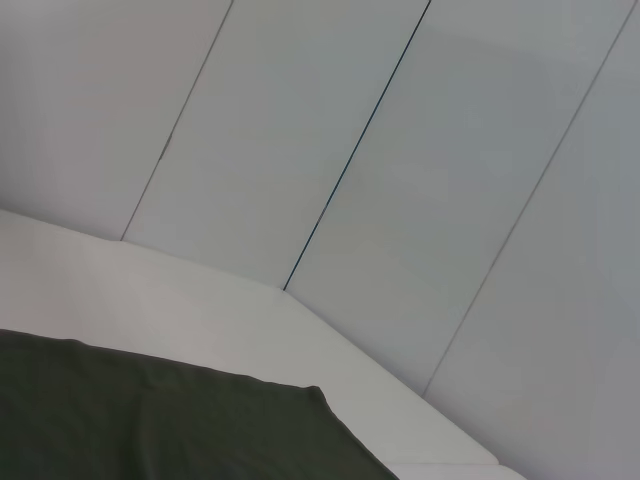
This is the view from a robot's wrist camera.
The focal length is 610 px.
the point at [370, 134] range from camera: 126 cm
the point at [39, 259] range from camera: 76 cm
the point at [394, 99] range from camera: 124 cm
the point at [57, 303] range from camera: 66 cm
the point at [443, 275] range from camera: 110 cm
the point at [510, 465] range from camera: 95 cm
